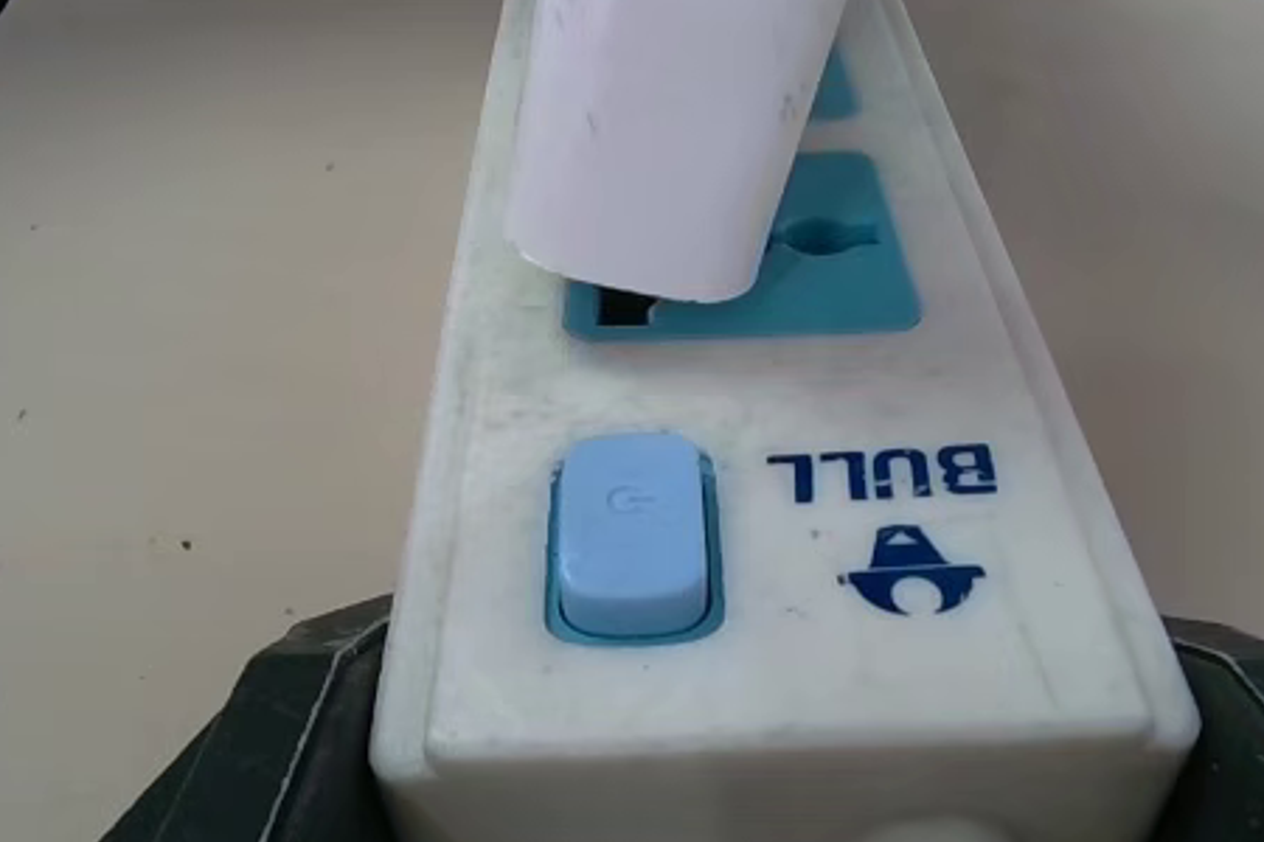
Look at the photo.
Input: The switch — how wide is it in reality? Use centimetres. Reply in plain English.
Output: The breadth of the switch is about 1.1 cm.
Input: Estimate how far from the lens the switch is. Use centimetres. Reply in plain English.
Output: The switch appears at a camera distance of 7.9 cm.
